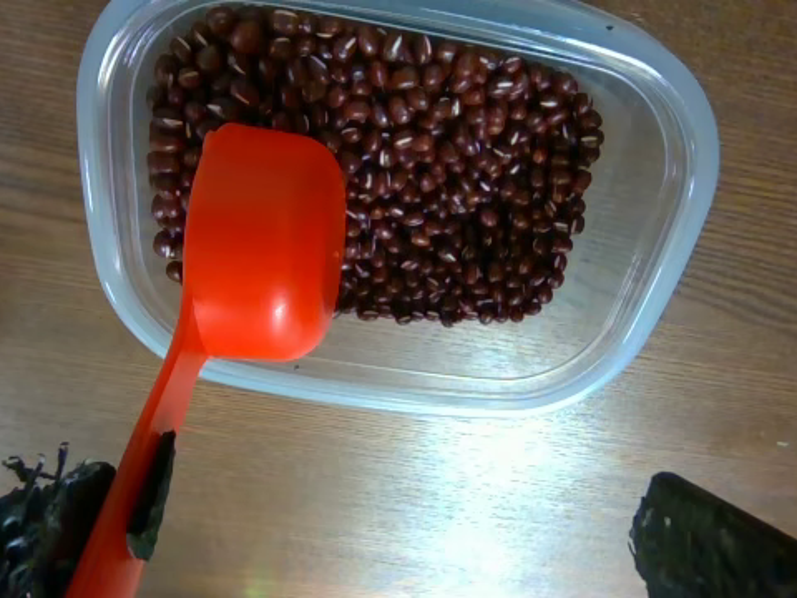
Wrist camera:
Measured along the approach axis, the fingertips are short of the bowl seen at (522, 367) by 6 in.
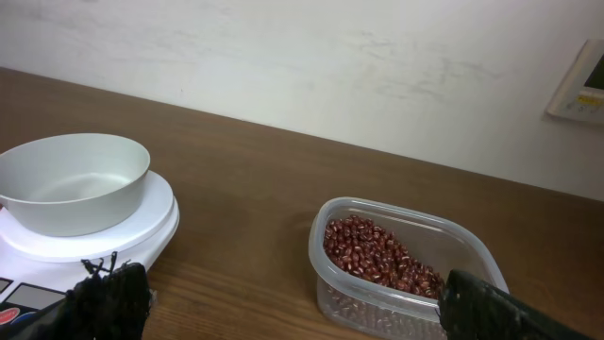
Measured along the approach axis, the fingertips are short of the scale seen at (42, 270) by 5 in.
